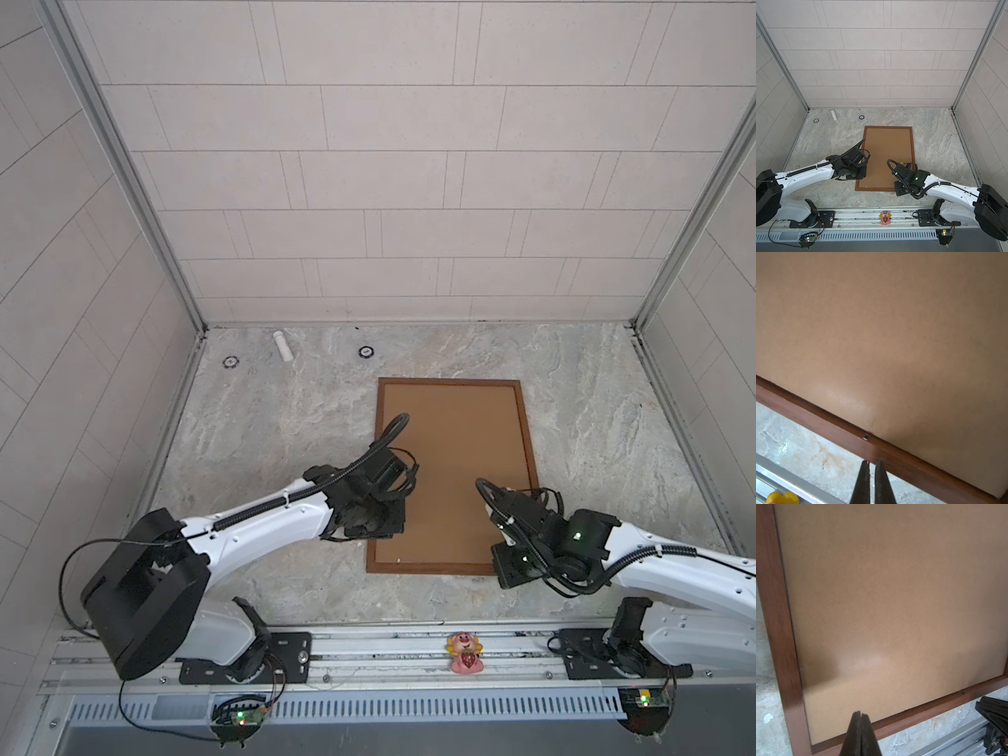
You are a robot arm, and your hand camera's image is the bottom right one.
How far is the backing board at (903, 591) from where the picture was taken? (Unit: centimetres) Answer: Around 13.1 cm.
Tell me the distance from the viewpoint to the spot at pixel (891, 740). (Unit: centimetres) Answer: It's roughly 18.2 cm from the lens.
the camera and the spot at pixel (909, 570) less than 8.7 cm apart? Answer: Nope.
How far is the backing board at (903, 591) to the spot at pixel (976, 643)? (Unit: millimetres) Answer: It comes to 140 mm.
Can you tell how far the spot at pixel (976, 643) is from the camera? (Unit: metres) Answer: Its depth is about 0.210 m.
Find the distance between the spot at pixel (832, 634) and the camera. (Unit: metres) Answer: I'd estimate 0.108 m.
